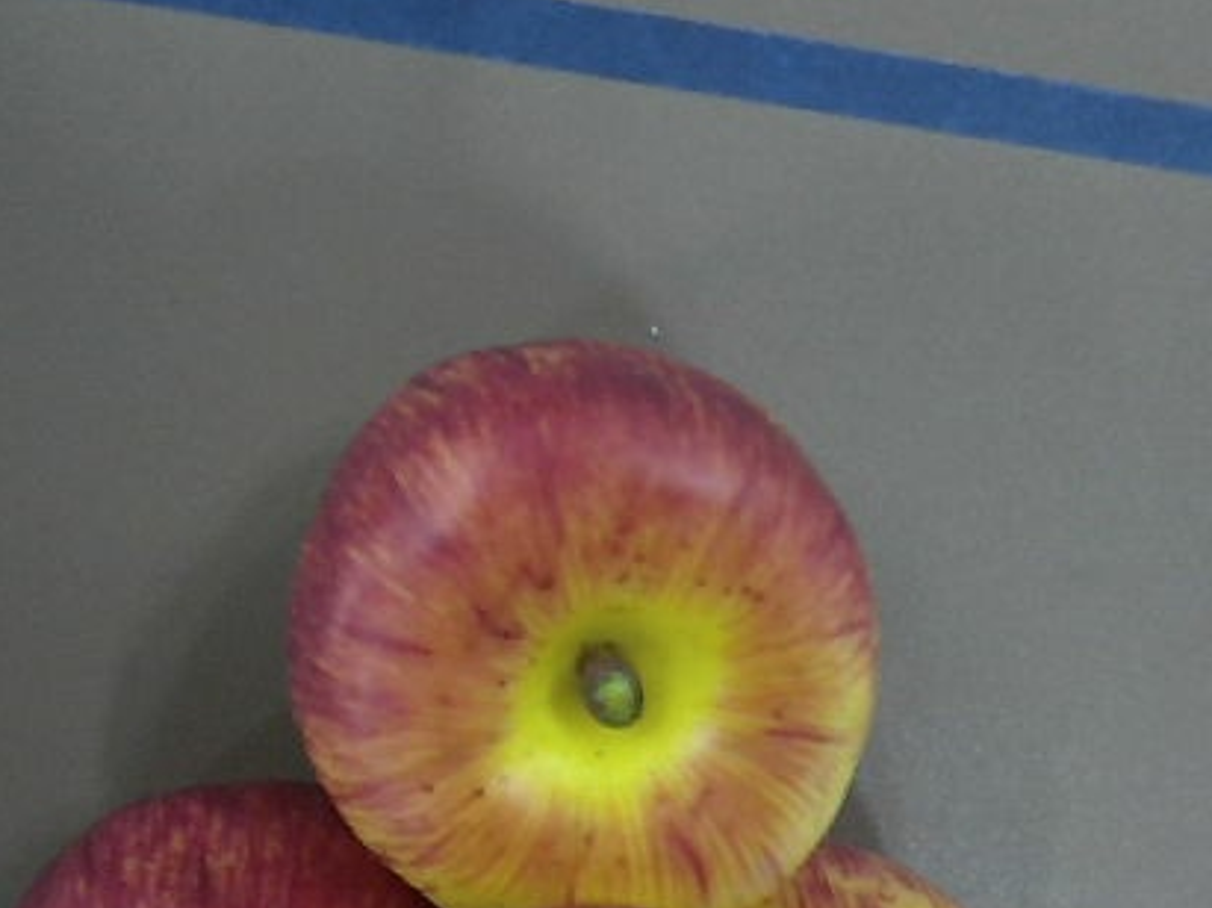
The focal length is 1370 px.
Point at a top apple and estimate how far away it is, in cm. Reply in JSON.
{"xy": [585, 623], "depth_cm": 14.1}
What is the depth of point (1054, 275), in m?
0.199
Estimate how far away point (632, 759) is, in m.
0.144
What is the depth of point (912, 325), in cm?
19.9
